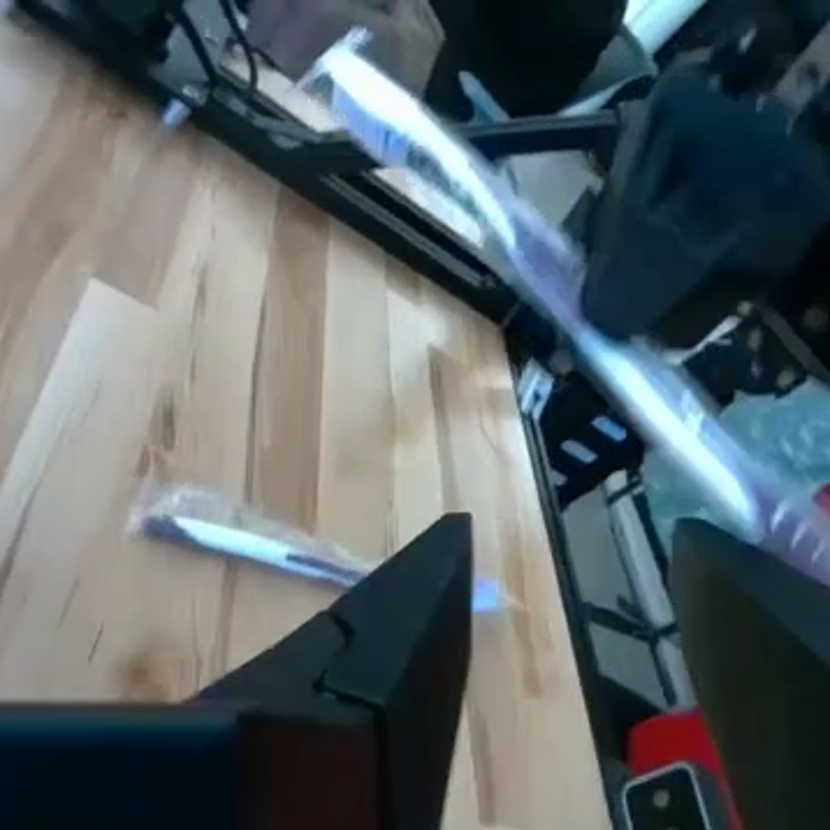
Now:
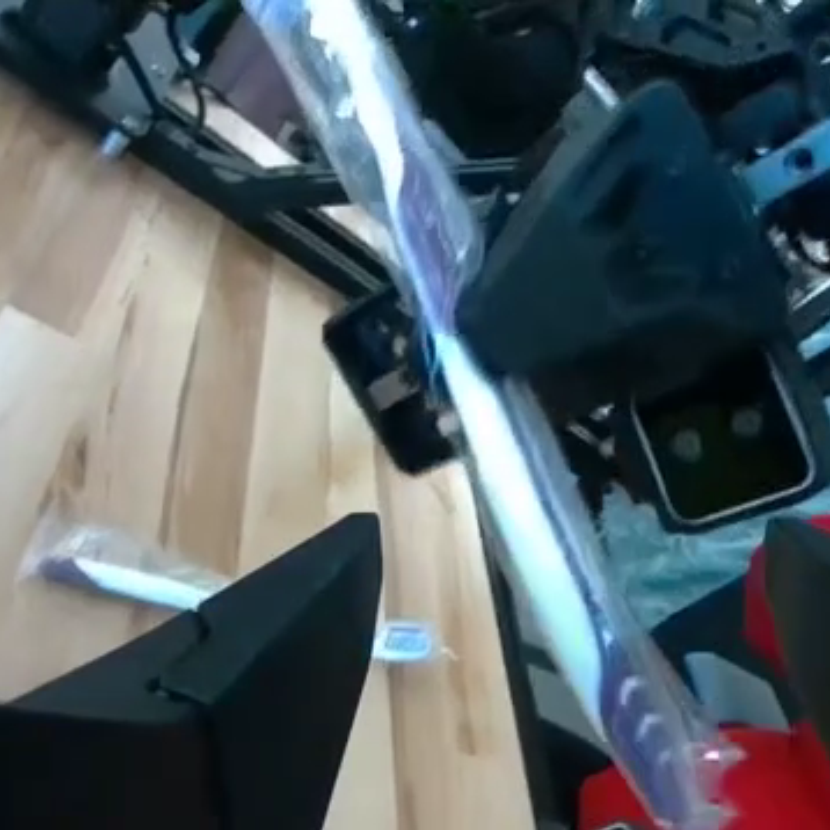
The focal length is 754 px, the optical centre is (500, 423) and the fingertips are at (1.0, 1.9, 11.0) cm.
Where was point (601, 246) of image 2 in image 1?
[670, 210]
